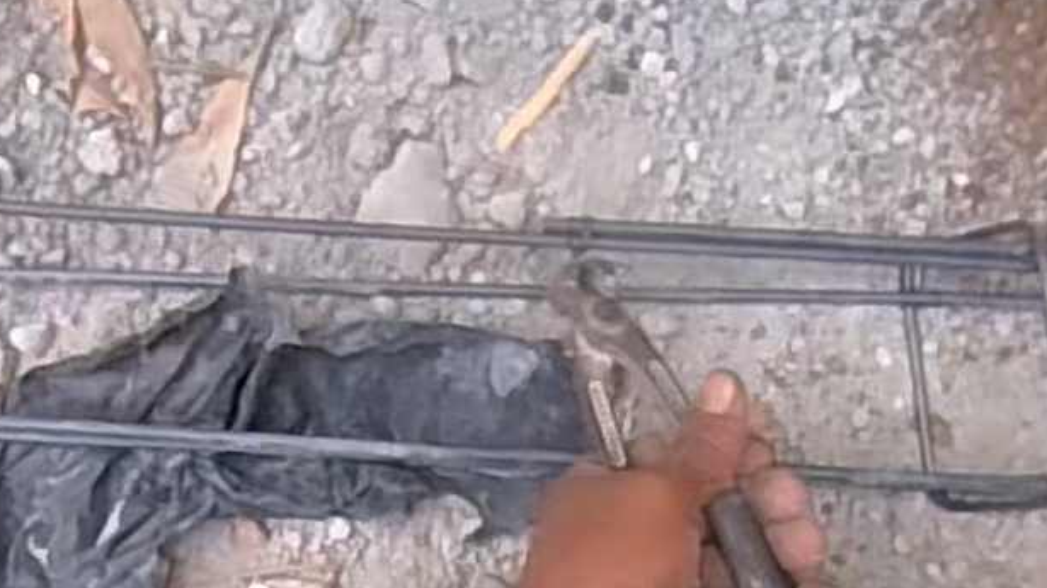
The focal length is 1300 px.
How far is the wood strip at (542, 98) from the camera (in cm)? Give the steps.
Edges: (605, 28), (496, 152)
Physical span ≈ 7.4 cm
Span in pixels = √((605 − 496)² + (152 − 28)²) = 165 px
Distance from the camera = focal length × physical span / span in pixels = 1300 × 7.4 / 165 = 58.3 cm
